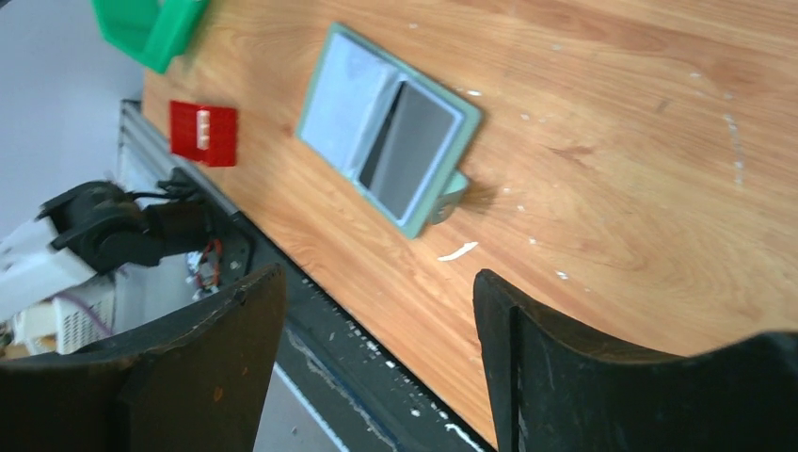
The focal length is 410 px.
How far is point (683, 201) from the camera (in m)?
0.196
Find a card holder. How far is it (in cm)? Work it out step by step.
Position in the image: (389, 140)
Edge pixels: (351, 181), (419, 71)
Size in the image = sqrt((419 - 351)**2 + (181 - 71)**2) = 129 px
Physical size ~ 9.8 cm
Distance = focal length * physical size / size in the image = 410 * 9.8 / 129 = 31.1 cm
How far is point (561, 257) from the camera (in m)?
0.237
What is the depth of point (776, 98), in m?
0.171
